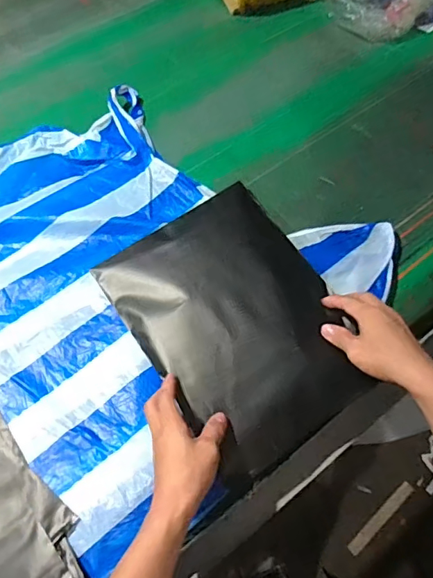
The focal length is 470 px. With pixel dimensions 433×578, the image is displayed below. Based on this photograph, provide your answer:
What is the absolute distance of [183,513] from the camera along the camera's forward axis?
1.448 feet

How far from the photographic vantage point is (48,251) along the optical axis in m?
0.719

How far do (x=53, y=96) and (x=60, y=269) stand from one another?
42.7cm

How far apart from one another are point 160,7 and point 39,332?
0.754m

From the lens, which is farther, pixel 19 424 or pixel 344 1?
pixel 344 1

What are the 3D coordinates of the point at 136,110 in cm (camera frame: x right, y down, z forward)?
(-14.6, -32.3, 86.3)

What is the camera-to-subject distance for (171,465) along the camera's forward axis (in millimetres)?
467

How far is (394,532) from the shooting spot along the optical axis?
1.287 meters

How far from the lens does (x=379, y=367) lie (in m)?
0.516

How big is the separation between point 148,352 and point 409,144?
23.43 inches

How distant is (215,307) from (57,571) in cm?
34.8

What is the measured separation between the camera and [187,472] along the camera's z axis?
18.18 inches

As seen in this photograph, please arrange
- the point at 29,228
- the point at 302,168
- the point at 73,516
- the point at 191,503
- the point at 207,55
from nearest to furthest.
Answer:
the point at 191,503, the point at 73,516, the point at 29,228, the point at 302,168, the point at 207,55

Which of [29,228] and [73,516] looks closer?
[73,516]

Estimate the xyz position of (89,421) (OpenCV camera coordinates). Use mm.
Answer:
(-162, 169, 593)

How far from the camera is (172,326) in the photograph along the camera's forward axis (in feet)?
1.949

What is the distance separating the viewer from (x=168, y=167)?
2.589ft

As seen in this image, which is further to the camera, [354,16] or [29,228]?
[354,16]

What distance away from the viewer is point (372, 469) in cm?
134.8

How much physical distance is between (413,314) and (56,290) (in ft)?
1.689

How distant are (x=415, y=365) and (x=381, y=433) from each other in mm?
919

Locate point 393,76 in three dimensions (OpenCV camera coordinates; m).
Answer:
(0.332, -0.399, 0.919)

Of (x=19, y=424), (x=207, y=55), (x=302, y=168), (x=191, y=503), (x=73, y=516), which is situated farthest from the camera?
(x=207, y=55)
